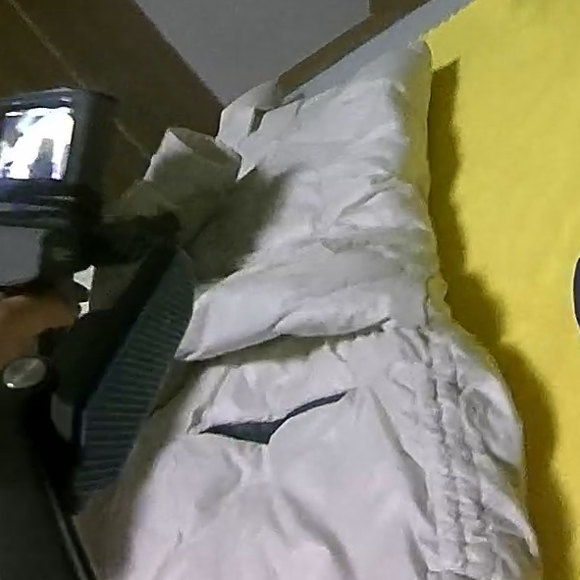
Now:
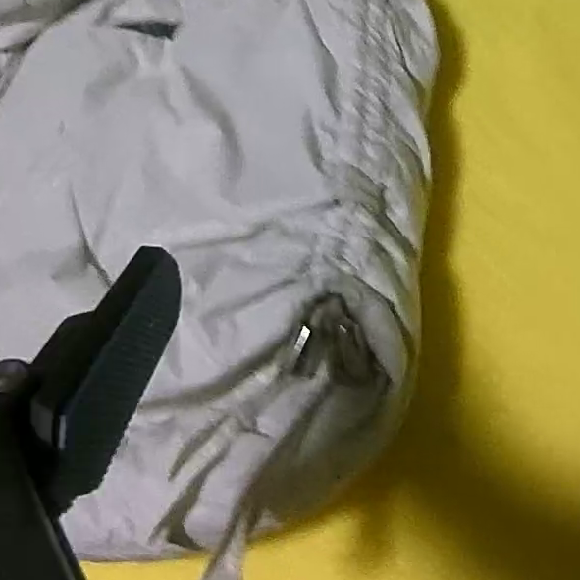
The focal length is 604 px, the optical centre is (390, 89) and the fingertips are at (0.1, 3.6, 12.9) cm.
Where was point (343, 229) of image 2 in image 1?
out of view
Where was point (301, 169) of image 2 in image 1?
out of view
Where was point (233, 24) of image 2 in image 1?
[317, 439]
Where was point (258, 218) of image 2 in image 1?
out of view
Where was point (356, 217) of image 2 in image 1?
out of view
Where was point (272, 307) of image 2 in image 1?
out of view
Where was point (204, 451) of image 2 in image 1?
out of view
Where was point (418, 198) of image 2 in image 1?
[529, 579]
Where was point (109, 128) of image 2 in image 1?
[225, 542]
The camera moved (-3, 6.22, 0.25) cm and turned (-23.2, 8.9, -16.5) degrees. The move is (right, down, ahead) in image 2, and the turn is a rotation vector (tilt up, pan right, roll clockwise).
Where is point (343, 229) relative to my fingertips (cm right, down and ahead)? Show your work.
Match in image 1: out of view, so can't triangulate
Estimated depth ~ 18.7 cm
Right of the camera = (x - centre x) * depth / focal length = (343 - 390) * 18.7 / 604 = -1.5 cm
Down from the camera = (y - centre y) * depth / focal length = (229 - 89) * 18.7 / 604 = 4.3 cm
Offset = (right, down, depth) - fingertips = (-1.5, 4.3, 18.7) - (0.1, 3.6, 12.9) = (-1.6, 0.7, 5.8) cm
Between the fingers? no
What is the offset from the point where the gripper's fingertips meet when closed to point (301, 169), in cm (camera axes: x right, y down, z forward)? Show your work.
Match in image 1: out of view, so can't triangulate
Estimated depth ~ 20.7 cm
Right of the camera = (x - centre x) * depth / focal length = (301 - 390) * 20.7 / 604 = -3.1 cm
Down from the camera = (y - centre y) * depth / focal length = (169 - 89) * 20.7 / 604 = 2.7 cm
Offset = (right, down, depth) - fingertips = (-3.1, 2.7, 20.7) - (0.1, 3.6, 12.9) = (-3.2, -0.9, 7.8) cm
Between the fingers? no
